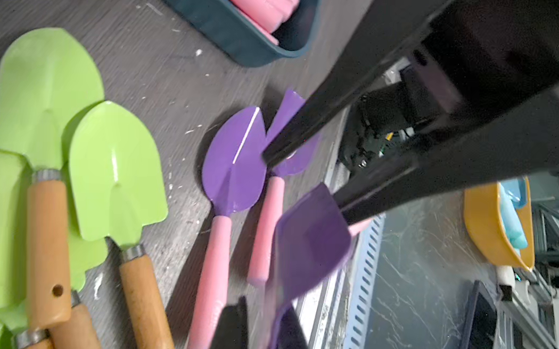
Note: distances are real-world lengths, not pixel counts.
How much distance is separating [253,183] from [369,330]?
234 mm

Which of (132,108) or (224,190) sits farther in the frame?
(224,190)

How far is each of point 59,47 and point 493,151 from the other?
275 millimetres

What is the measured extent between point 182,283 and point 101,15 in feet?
0.717

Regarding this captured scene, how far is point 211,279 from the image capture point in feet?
0.952

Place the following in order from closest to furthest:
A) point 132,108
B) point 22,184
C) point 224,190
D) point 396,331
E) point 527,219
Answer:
point 22,184
point 132,108
point 224,190
point 396,331
point 527,219

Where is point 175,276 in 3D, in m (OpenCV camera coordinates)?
(-0.085, 0.075, 0.295)

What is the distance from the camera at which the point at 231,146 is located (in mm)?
340

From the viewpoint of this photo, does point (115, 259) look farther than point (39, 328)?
Yes

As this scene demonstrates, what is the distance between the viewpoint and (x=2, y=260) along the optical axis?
201mm

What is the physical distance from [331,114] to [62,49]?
0.232m

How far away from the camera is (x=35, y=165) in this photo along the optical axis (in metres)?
0.220

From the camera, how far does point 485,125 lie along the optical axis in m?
0.103

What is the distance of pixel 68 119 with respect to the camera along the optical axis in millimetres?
245

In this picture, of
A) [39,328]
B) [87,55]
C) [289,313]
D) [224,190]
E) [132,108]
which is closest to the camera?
[289,313]

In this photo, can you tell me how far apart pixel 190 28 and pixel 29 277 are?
0.241 meters

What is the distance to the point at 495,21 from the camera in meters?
0.105

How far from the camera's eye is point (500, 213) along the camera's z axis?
67.3cm

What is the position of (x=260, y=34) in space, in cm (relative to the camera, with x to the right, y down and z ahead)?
(-1.8, -12.1, 31.1)

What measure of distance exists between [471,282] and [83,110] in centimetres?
69.4

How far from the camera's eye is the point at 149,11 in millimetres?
305

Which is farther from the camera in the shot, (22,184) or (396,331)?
(396,331)

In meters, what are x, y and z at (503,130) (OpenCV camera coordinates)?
(0.060, -0.012, 0.102)
